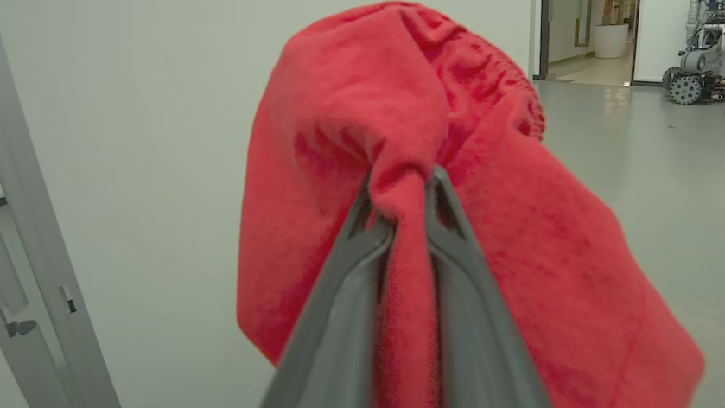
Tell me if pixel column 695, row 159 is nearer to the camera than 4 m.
yep
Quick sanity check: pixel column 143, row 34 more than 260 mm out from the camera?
yep
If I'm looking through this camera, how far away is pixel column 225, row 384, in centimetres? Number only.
63.5
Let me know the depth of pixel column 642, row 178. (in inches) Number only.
76.4
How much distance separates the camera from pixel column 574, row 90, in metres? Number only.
3.667
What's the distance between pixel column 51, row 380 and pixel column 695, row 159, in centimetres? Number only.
265.1
